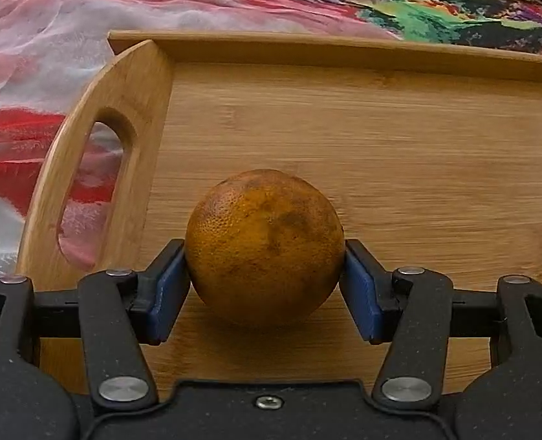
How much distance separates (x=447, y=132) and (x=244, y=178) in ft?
0.50

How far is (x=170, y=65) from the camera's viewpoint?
0.27m

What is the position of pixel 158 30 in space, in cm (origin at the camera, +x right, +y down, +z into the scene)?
(-6.9, -11.3, 27.0)

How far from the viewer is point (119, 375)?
68 mm

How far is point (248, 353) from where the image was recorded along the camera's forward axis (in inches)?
6.56

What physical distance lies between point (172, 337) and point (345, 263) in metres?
0.07

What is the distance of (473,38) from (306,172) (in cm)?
21.0

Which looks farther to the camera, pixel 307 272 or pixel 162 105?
pixel 162 105

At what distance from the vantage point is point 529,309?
0.297ft

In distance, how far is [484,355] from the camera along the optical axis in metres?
0.17

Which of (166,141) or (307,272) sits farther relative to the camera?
(166,141)

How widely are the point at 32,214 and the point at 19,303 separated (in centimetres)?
7.9

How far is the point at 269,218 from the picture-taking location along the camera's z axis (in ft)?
0.44

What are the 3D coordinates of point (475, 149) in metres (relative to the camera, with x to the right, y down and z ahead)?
(0.110, -0.035, 0.243)

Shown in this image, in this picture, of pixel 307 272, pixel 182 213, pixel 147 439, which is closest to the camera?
pixel 147 439

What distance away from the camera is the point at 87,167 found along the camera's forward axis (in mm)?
218

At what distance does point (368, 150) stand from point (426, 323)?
0.16 m

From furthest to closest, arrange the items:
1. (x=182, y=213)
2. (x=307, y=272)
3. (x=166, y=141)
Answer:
(x=166, y=141) → (x=182, y=213) → (x=307, y=272)

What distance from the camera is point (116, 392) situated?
6.4cm

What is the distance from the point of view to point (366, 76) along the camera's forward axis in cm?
27.7

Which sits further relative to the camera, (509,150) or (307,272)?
(509,150)

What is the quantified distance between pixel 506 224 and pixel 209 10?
0.25 m

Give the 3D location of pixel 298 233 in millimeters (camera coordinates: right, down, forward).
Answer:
(8, 4, 134)
